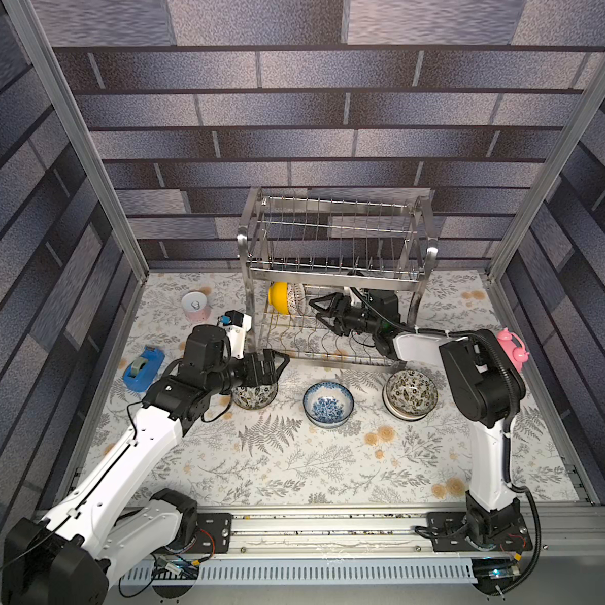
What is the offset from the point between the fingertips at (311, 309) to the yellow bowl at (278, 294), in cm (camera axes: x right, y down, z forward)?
-9.1, -4.2, 6.7
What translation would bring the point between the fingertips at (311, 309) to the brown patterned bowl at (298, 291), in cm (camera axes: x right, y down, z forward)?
-3.7, -5.3, 15.2
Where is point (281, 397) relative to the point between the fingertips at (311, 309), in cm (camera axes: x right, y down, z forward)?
-7.8, 22.7, -0.7
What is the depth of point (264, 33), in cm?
76.9
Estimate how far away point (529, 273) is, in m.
1.102
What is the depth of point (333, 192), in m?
1.053
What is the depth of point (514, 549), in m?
0.721
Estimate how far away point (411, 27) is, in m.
0.762
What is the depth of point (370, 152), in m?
0.970
